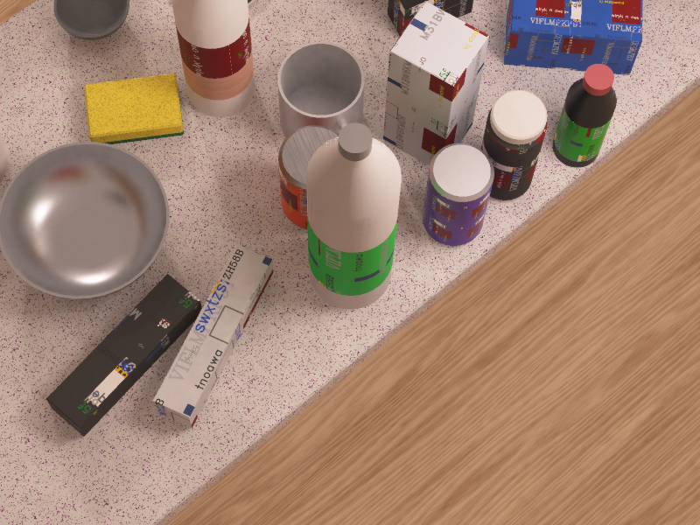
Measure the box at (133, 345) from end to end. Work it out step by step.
Real size ≈ 18.0 cm
Endpoints: (64, 418), (186, 290)
Size in pixels = sqrt((186 - 64)^2 + (418 - 290)^2) = 177 px
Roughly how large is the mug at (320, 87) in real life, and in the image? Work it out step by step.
Real size ≈ 9.2 cm
Endpoints: (278, 90), (363, 85)
Size in pixels = sqrt((363 - 278)^2 + (90 - 85)^2) = 85 px
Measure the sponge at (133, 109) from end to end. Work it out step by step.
Real size ≈ 10.1 cm
Endpoints: (87, 115), (179, 104)
Size in pixels = sqrt((179 - 87)^2 + (115 - 104)^2) = 93 px
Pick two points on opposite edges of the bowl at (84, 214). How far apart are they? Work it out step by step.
Real size ≈ 17.2 cm
Endpoints: (84, 142), (84, 299)
Size in pixels = 299 - 142 = 157 px
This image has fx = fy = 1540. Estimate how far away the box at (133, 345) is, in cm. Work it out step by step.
Distance from the camera = focal length * real size / size in pixels = 1540 * 18.0 / 177 = 156.6 cm
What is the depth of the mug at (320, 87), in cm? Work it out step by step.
Distance from the camera = focal length * real size / size in pixels = 1540 * 9.2 / 85 = 166.7 cm
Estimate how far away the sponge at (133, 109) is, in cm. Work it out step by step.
Distance from the camera = focal length * real size / size in pixels = 1540 * 10.1 / 93 = 167.2 cm
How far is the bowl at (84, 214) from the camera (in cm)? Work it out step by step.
Distance from the camera = focal length * real size / size in pixels = 1540 * 17.2 / 157 = 168.7 cm
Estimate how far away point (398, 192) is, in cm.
142.1
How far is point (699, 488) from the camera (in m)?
2.493
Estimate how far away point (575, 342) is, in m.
2.585
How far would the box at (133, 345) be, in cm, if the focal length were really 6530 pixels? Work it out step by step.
Distance from the camera = focal length * real size / size in pixels = 6530 * 18.0 / 177 = 664.1 cm
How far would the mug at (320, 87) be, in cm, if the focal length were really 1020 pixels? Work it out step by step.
Distance from the camera = focal length * real size / size in pixels = 1020 * 9.2 / 85 = 110.4 cm
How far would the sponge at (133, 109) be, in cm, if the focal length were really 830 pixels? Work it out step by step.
Distance from the camera = focal length * real size / size in pixels = 830 * 10.1 / 93 = 90.1 cm
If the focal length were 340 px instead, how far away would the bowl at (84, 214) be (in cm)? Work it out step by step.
Distance from the camera = focal length * real size / size in pixels = 340 * 17.2 / 157 = 37.2 cm
